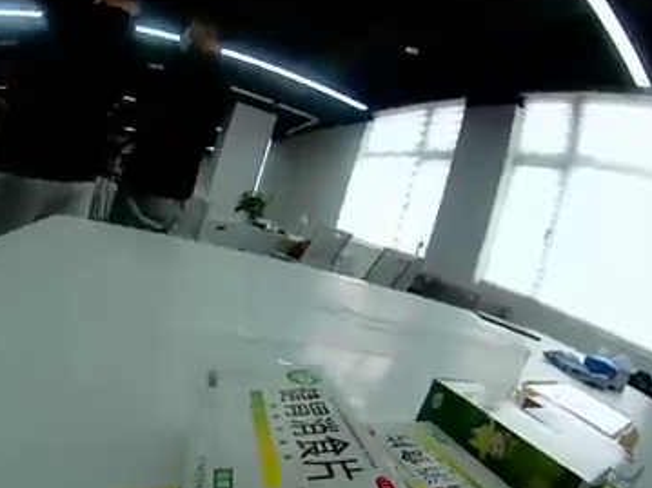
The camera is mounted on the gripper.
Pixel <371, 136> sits 536 cm from the camera.
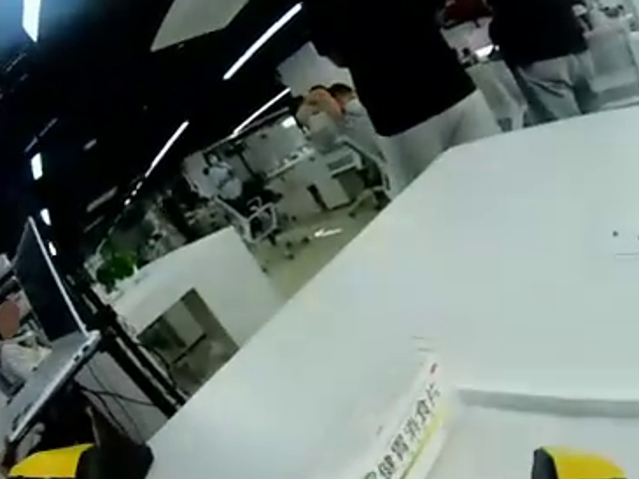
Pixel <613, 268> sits 28 cm from the camera.
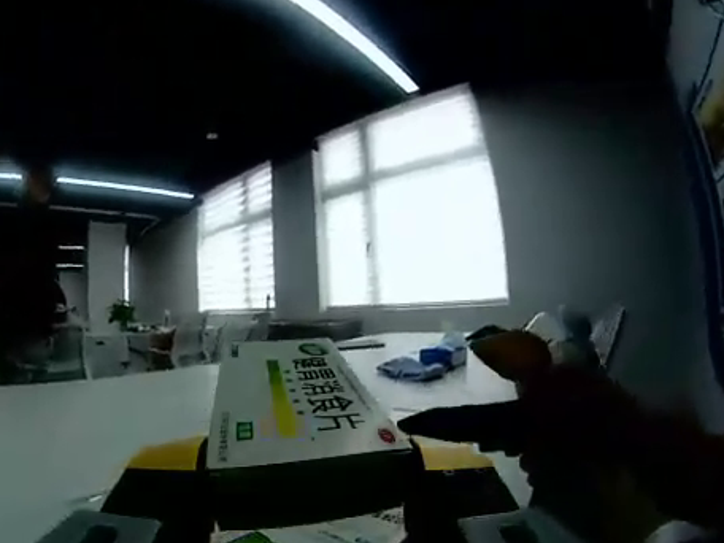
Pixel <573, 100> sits 195 cm from the camera.
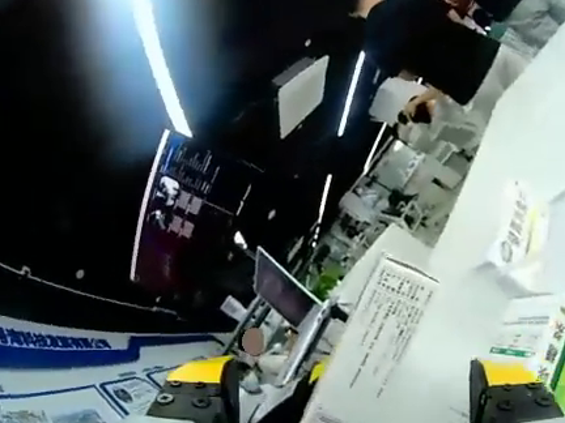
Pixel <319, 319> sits 67 cm from the camera.
